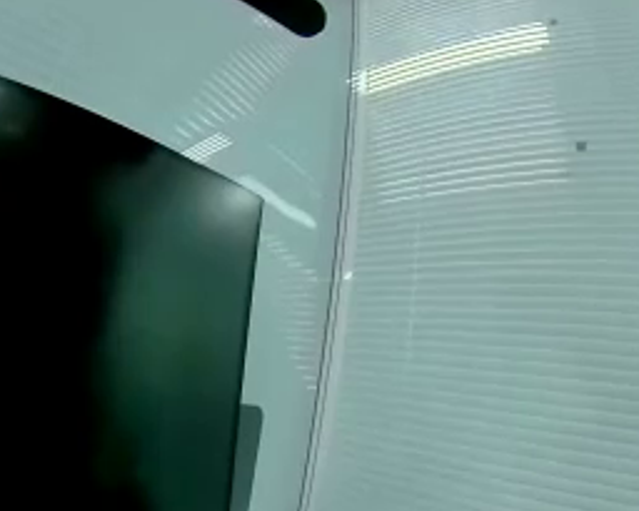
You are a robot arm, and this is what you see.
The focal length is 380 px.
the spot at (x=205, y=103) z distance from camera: 60.4 cm.
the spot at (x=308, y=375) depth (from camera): 74.7 cm.
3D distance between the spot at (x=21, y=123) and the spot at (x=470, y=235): 70.9 cm.
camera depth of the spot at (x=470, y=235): 73.8 cm.
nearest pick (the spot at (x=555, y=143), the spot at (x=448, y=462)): The spot at (x=448, y=462).
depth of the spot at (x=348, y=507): 64.8 cm.
